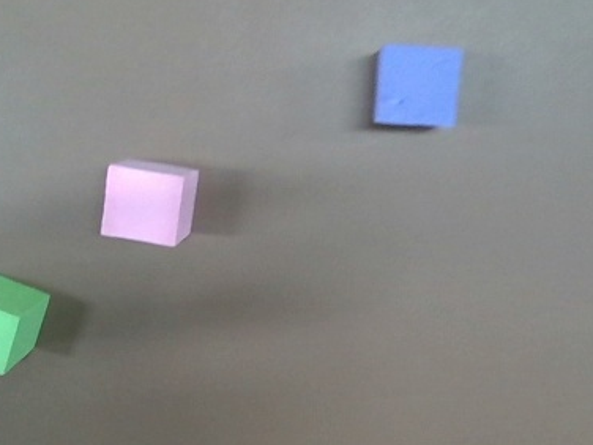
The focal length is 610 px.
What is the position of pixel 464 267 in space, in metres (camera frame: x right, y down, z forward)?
(0.153, 0.041, 0.553)

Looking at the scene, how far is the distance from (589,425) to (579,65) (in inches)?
13.26

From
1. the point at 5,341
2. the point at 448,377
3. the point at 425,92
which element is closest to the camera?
the point at 425,92

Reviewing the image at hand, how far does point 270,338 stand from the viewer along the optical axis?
57.8 centimetres

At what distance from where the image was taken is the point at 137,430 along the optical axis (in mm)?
606

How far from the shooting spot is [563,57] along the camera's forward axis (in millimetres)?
513

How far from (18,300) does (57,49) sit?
226 millimetres

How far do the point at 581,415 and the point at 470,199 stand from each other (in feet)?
0.789

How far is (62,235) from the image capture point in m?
0.573

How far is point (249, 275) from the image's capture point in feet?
1.863

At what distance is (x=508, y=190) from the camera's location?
537 millimetres

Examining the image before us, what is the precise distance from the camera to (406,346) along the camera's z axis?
1.872 ft

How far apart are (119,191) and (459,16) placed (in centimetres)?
31.7

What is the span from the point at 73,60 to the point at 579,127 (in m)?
0.444

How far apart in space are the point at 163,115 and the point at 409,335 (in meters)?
0.301

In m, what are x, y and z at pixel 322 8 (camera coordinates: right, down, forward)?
(0.022, -0.179, 0.519)

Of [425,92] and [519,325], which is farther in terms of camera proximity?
[519,325]

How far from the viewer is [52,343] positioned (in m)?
0.594

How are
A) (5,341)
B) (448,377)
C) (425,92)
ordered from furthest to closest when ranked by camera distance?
1. (448,377)
2. (5,341)
3. (425,92)

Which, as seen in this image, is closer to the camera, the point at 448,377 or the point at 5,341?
the point at 5,341

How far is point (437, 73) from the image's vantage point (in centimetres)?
46.4

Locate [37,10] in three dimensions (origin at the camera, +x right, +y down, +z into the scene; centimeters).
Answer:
(-22.3, -18.2, 53.5)

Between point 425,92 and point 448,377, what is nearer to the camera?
point 425,92
